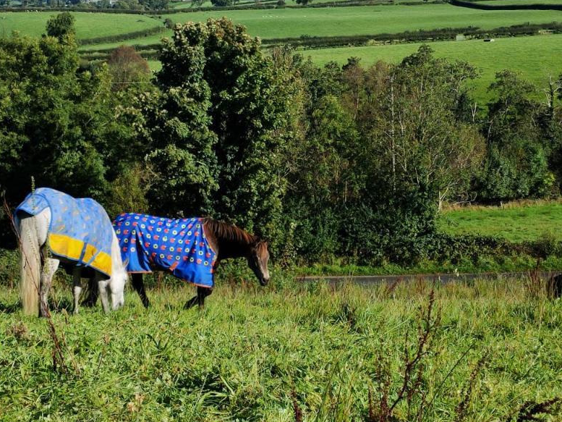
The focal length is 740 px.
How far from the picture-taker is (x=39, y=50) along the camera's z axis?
49178mm

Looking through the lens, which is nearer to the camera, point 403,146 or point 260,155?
point 260,155

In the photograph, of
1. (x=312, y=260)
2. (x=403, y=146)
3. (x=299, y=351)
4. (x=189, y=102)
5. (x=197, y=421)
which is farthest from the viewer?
(x=403, y=146)

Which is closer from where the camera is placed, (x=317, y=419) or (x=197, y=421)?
(x=317, y=419)

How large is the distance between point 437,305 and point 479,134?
2224 inches

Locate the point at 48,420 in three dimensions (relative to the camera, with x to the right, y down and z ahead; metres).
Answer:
(-1.55, 1.39, 5.06)

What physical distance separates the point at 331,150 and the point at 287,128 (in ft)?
44.2

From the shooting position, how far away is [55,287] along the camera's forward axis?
11.9 m

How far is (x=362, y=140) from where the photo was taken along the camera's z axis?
168 ft

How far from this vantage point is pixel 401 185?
48.4 metres

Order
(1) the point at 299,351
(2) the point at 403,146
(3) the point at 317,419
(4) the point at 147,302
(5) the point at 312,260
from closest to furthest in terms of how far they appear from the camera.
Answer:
(3) the point at 317,419
(1) the point at 299,351
(4) the point at 147,302
(5) the point at 312,260
(2) the point at 403,146

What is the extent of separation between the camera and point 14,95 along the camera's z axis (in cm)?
4820

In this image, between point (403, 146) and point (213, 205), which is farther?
point (403, 146)

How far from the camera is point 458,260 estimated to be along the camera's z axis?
1591 inches

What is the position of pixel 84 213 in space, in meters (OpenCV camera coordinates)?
(-2.70, 0.03, 10.29)

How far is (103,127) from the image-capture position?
159 ft

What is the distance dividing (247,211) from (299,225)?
7778mm

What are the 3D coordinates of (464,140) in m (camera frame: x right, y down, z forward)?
(12.45, -4.75, 49.98)

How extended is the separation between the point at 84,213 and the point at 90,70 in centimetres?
4862

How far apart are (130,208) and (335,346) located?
33.7m

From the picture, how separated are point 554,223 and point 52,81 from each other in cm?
3476

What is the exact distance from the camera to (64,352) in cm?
645

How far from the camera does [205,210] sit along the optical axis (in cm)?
3243
